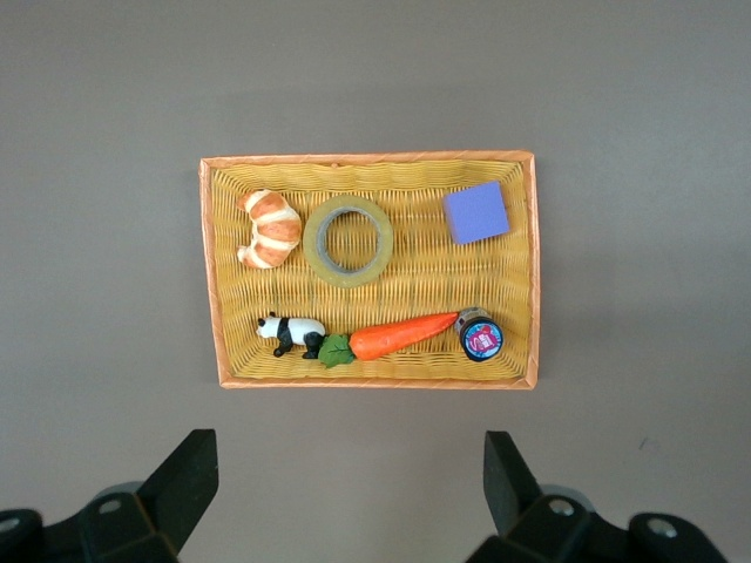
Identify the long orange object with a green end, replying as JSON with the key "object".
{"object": "carrot"}

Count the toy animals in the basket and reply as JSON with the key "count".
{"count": 1}

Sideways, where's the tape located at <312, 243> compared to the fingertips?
left by 71 mm

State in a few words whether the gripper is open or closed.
Open

